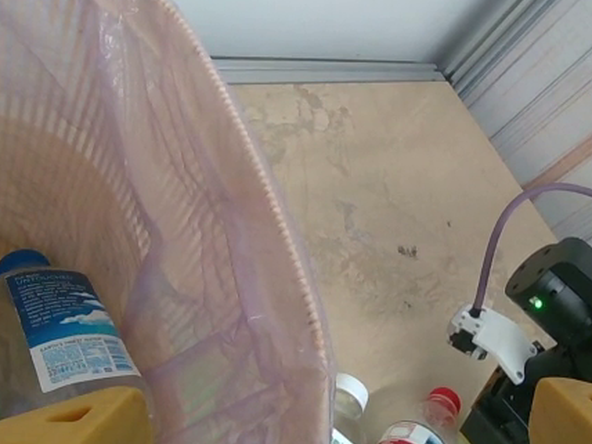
Input: Does the TCP fall short of the blue-capped bottle at [57, 325] after 0.3 m along its heading? Reply YES or NO.
Output: NO
Input: Would you need to slide right to line up with the blue-capped bottle at [57, 325]? Reply YES or NO.
Output: NO
